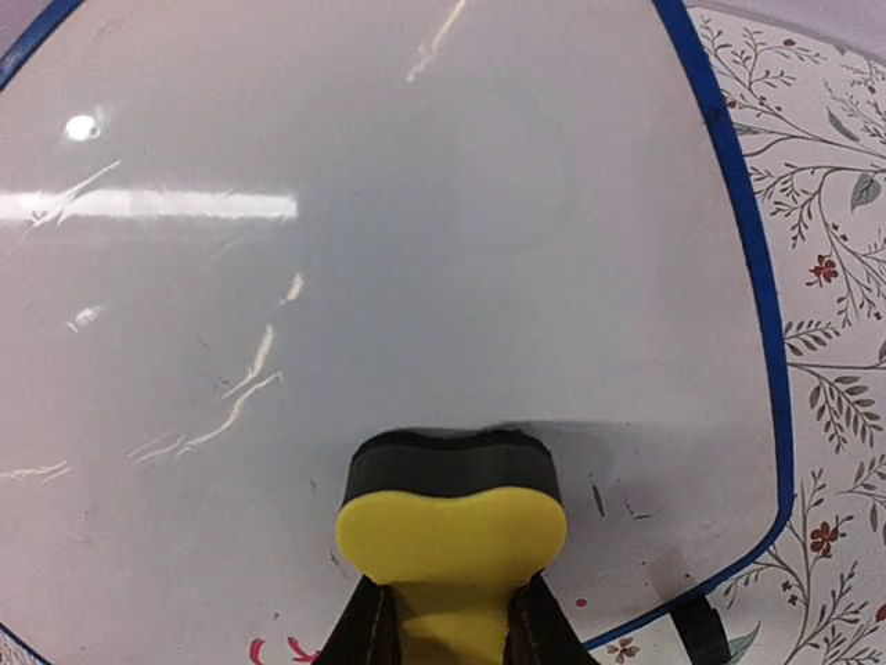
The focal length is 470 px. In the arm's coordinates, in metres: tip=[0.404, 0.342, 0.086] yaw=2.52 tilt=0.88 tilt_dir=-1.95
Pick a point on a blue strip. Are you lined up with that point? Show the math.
Blue strip: pixel (709, 96)
Spot straight below the gripper: (451, 572)
Offset right in the image ≈ 0.062 m
Offset up in the image ≈ 0.074 m
Image right, in the arm's axes = (cos(yaw), sin(yaw)) = (cos(2.52), sin(2.52)) = (-0.813, 0.582)
Image up, in the arm's axes = (-sin(yaw), cos(yaw)) = (-0.582, -0.813)
Move = offset right * image right + offset up * image up = 0.062 * (-0.813, 0.582) + 0.074 * (-0.582, -0.813) = (-0.093, -0.024) m
Goal = tip + move = (0.404, 0.342) + (-0.093, -0.024) = (0.311, 0.318) m
Length of the move = sqrt((-0.093)^2 + (-0.024)^2) = 0.096 m
Lined up (within 0.02 m)? 0.096 >= 0.02, so no
